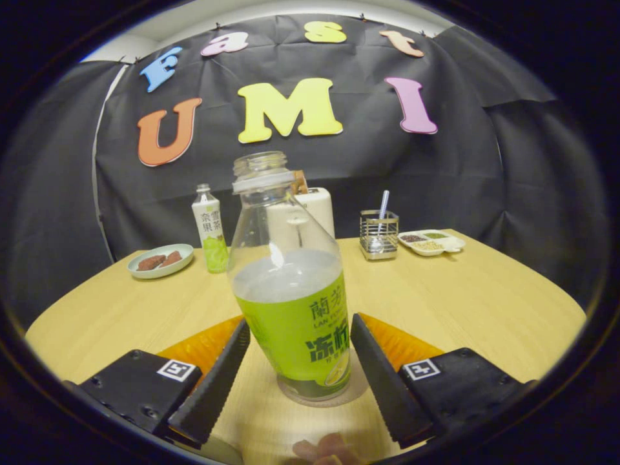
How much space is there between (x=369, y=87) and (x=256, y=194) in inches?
29.63

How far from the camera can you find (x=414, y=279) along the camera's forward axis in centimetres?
31.6

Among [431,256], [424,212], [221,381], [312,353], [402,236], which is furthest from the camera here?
[424,212]

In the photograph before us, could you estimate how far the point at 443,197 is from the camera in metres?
0.625

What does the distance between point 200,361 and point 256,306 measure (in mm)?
49

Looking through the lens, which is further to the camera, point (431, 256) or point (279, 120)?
point (279, 120)

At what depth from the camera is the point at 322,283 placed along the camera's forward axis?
0.101 m

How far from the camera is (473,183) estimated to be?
599 mm

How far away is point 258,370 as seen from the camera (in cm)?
16.2

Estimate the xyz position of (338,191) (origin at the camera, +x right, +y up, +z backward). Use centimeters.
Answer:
(8.8, 14.4, -62.2)

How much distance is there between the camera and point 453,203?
627 millimetres

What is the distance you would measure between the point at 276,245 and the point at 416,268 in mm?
335

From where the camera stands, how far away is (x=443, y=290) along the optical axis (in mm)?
262

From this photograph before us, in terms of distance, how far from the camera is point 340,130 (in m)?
0.580

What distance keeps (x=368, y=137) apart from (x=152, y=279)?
2.479ft

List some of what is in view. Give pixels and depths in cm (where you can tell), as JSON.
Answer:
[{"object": "bottle", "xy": [292, 283], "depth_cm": 9.7}, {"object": "faint round clear coaster", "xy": [357, 385]}, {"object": "wooden table", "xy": [464, 303], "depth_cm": 21.9}, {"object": "light-green plate", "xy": [162, 259], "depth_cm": 46.5}]

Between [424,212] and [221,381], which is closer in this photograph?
[221,381]

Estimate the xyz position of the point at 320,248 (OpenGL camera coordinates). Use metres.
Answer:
(0.005, -0.010, -0.111)
